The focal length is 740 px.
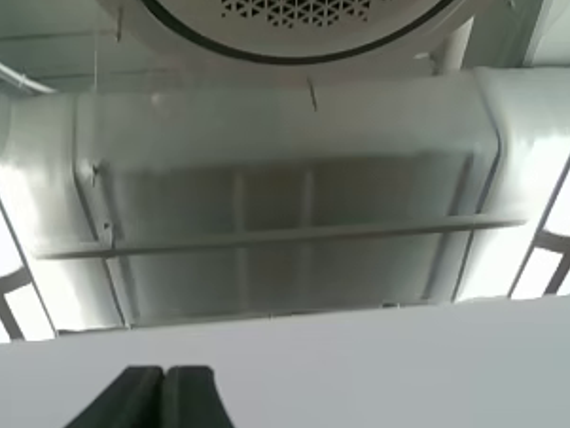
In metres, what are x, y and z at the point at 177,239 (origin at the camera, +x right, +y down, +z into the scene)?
(-0.369, 0.087, 2.499)

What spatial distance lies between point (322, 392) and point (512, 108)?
1879 millimetres

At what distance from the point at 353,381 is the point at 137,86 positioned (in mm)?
1891

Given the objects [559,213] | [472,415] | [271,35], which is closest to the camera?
[472,415]

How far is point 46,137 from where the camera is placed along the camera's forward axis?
7.329 ft

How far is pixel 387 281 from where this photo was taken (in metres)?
2.765

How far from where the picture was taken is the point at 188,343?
26.02 inches

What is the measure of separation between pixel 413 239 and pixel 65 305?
1316 mm

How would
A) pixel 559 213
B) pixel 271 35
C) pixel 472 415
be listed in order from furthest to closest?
1. pixel 559 213
2. pixel 271 35
3. pixel 472 415

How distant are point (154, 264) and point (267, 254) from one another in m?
0.404

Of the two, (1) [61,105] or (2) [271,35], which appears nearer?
(2) [271,35]

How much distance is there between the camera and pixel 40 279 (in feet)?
8.553

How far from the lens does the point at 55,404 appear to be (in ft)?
2.030

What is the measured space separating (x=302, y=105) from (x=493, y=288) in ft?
3.621

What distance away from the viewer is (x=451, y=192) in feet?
7.872

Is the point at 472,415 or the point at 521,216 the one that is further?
the point at 521,216

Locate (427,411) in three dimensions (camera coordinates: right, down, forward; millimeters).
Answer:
(117, 164, 616)

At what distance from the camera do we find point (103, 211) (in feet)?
7.731

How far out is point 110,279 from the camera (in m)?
2.641

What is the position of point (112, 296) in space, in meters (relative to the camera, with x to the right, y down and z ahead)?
(-0.647, 0.309, 2.732)

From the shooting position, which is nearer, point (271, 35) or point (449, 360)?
point (449, 360)

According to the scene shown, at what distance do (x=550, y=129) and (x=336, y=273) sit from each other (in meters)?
0.890

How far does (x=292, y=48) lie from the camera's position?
1532 millimetres
